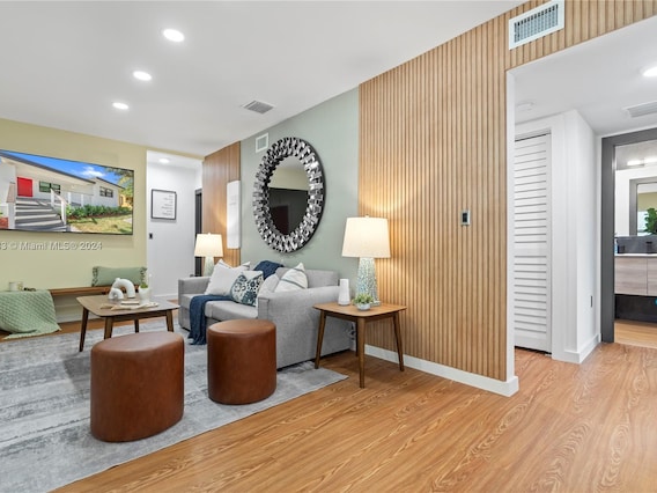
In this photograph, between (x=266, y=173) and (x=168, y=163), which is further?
(x=168, y=163)

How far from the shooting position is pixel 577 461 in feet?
5.90

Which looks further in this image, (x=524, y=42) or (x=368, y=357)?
(x=368, y=357)

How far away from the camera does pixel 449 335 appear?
9.38 ft

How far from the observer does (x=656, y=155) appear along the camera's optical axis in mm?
4933

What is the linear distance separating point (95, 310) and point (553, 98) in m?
4.31

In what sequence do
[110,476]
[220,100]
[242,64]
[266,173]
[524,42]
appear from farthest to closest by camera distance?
[266,173]
[220,100]
[242,64]
[524,42]
[110,476]

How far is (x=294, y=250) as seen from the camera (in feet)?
14.1

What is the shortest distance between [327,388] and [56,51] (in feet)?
11.6

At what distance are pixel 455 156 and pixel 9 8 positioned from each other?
3.35m

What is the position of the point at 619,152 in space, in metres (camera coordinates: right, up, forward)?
(3.97, 1.29, 4.97)

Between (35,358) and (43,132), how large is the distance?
3.22 m

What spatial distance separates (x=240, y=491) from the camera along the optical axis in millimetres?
1549

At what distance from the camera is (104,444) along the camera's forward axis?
73.9 inches

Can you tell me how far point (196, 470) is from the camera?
66.3 inches

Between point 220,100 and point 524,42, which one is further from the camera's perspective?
point 220,100

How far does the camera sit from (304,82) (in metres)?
3.54

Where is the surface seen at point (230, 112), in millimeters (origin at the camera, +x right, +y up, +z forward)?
(-1177, 1608, 4312)

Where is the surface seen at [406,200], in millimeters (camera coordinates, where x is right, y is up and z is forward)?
(690, 406, 3195)

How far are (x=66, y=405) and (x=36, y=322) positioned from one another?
277 centimetres

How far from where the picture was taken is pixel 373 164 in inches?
137

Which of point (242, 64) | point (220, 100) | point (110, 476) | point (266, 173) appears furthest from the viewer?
point (266, 173)

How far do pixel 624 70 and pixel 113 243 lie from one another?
6210mm
